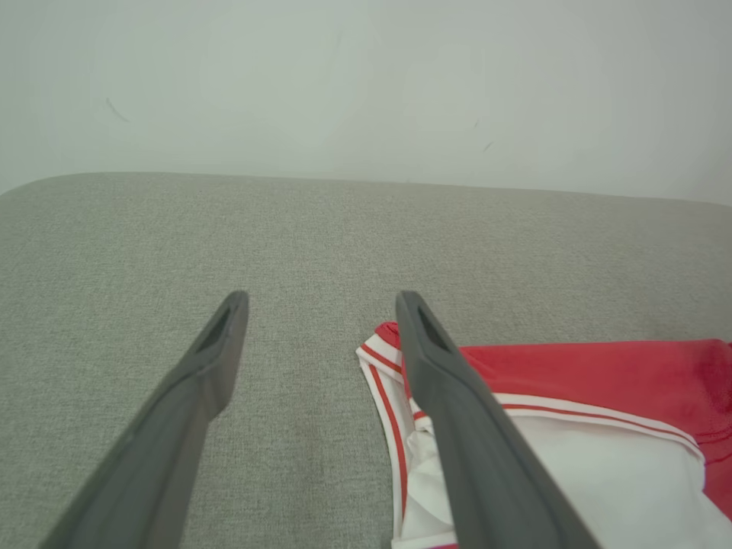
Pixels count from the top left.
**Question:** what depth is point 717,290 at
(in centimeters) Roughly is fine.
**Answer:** That's 36 centimeters.

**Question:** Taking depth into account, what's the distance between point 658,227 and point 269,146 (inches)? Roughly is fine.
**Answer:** Estimated: 20 inches.

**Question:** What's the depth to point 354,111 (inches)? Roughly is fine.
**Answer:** It's 21 inches away.

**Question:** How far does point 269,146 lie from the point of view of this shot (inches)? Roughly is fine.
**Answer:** Somewhere near 22 inches.

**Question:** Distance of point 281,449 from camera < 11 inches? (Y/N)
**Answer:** Y

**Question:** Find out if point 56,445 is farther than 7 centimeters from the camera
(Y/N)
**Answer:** Y

